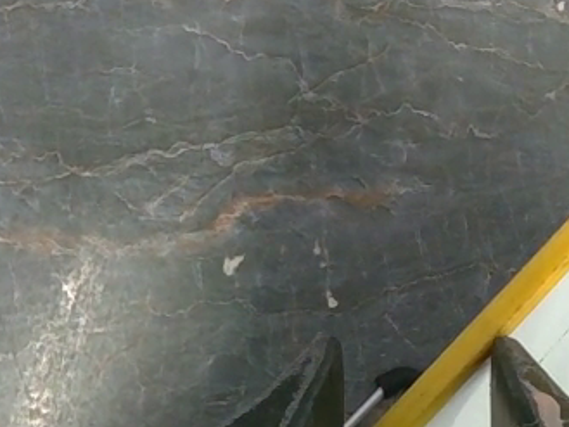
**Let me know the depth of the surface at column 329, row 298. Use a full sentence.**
The surface at column 329, row 298 lies at roughly 34.4 centimetres from the camera.

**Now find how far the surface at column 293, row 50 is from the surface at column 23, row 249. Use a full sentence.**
The 3D distance between the surface at column 23, row 249 and the surface at column 293, row 50 comes to 14.1 centimetres.

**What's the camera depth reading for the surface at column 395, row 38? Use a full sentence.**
The camera is separated from the surface at column 395, row 38 by 34.9 centimetres.

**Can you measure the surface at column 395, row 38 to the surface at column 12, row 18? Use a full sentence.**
The real-world distance between the surface at column 395, row 38 and the surface at column 12, row 18 is approximately 15.9 centimetres.

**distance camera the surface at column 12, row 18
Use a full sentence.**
The surface at column 12, row 18 is at a depth of 32.9 centimetres.

